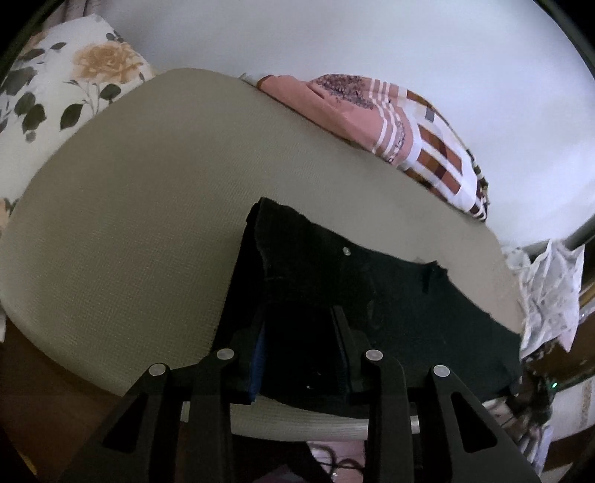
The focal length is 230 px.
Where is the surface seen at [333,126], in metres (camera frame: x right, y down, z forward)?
(0.070, -0.245, 0.397)

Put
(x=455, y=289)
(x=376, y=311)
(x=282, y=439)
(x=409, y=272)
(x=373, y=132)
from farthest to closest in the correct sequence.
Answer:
(x=373, y=132) > (x=455, y=289) > (x=409, y=272) > (x=376, y=311) > (x=282, y=439)

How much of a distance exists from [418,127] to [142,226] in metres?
0.54

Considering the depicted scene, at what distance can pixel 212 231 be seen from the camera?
22.4cm

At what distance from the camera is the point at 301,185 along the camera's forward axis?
0.31m

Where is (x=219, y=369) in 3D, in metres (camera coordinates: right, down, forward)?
(-0.027, 0.040, 0.067)

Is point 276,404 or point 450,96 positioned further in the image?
point 450,96

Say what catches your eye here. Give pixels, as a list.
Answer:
- floral pillow (74,82)

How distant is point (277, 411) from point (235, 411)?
0.120ft

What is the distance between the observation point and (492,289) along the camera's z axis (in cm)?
43.5

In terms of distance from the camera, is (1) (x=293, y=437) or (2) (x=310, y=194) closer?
(1) (x=293, y=437)

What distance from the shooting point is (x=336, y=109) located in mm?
370

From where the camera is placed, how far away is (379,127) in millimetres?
378

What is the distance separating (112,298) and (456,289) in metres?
0.49

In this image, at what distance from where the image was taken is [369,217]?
33.4 centimetres

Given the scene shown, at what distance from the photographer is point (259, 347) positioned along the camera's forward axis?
8.7 cm

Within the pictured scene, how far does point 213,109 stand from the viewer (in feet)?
1.05

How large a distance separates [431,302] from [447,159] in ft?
1.16
